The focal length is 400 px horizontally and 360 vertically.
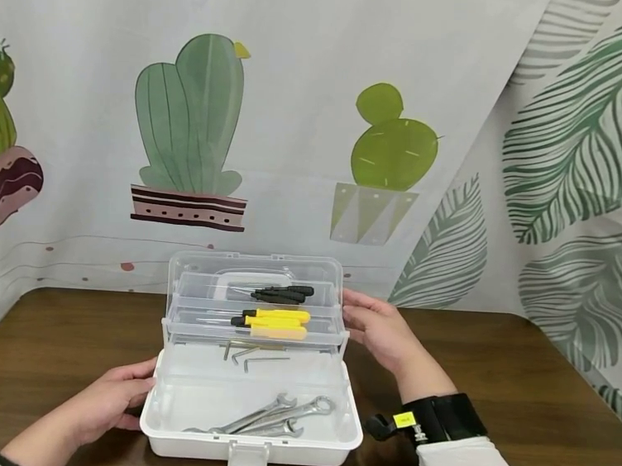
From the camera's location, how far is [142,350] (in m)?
0.611

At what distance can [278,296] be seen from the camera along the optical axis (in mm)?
565

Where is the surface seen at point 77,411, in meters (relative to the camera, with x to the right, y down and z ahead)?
(-0.257, 0.221, 0.390)

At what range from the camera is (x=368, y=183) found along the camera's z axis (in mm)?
636

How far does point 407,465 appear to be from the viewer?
52.1cm

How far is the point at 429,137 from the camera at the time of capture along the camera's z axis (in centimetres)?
60.2

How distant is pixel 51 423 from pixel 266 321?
278mm

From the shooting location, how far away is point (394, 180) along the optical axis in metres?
0.639

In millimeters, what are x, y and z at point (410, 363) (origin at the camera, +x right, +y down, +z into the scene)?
(122, 180, 512)

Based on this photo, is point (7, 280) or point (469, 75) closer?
point (469, 75)

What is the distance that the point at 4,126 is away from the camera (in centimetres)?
48.6

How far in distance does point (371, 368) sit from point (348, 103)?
1.496ft

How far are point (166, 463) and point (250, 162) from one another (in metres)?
0.470

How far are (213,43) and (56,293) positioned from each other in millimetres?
577

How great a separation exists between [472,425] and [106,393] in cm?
41.8

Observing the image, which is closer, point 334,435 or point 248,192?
point 334,435

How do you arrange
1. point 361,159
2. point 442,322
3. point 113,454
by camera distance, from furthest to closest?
point 442,322
point 361,159
point 113,454

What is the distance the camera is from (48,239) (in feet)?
2.045

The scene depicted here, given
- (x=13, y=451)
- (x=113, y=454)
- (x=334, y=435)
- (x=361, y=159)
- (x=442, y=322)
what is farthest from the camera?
(x=442, y=322)

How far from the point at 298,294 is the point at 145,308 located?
1.069 ft

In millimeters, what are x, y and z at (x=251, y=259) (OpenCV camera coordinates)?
(-95, 47, 627)

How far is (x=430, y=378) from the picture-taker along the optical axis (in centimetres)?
50.1
